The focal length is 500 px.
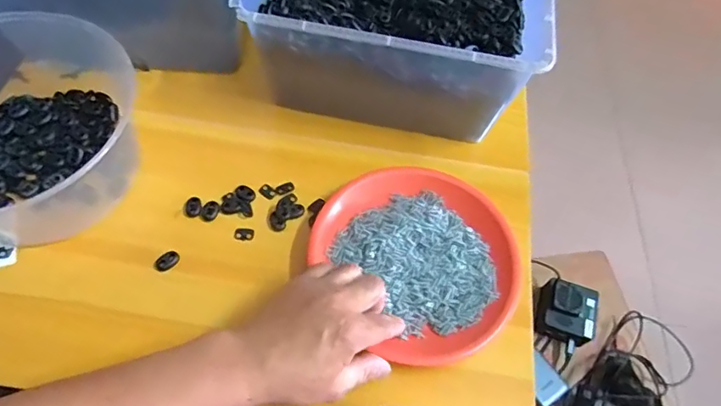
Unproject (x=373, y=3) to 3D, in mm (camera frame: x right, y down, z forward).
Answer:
(16, -237, 596)

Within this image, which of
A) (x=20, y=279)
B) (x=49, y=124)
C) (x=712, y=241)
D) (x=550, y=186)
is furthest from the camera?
(x=550, y=186)

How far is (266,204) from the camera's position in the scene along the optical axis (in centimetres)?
51.4

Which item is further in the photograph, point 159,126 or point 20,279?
point 159,126

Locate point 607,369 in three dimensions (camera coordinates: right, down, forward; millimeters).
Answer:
(350, 235, 709)

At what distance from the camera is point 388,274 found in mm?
462

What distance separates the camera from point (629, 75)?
140.9cm

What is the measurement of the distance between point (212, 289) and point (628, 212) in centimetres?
101.2

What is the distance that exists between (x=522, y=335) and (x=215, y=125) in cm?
38.6

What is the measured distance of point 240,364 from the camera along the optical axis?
0.35 metres

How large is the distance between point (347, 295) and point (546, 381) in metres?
0.40

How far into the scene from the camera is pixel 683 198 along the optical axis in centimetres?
110.6

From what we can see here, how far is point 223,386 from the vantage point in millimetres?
346

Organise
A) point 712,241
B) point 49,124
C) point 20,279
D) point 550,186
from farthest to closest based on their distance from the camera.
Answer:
point 550,186
point 712,241
point 49,124
point 20,279

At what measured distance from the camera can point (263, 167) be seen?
1.761 ft

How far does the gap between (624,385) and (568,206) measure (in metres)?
0.59

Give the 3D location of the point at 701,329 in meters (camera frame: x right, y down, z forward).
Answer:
(0.683, 0.253, 1.005)

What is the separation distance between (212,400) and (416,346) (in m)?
0.18

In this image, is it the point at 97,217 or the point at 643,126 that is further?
the point at 643,126

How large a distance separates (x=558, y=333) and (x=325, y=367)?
48.3 centimetres

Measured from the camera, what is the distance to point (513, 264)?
46.9cm

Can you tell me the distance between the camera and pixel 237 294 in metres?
0.47

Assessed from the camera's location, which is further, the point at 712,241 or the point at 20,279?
the point at 712,241
